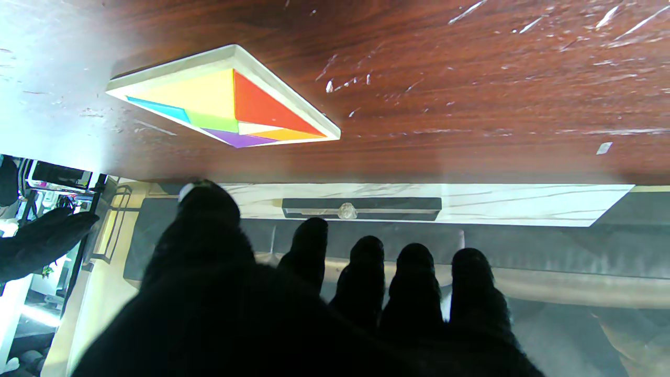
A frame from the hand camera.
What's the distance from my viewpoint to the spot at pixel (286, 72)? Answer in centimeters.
19.9 centimeters.
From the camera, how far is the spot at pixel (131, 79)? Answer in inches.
8.7 inches.
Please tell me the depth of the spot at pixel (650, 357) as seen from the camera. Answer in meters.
0.432 meters.
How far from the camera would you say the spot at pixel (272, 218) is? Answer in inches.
28.7 inches.
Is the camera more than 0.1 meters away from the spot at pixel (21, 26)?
Yes.
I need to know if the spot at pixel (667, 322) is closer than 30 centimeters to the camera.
No.
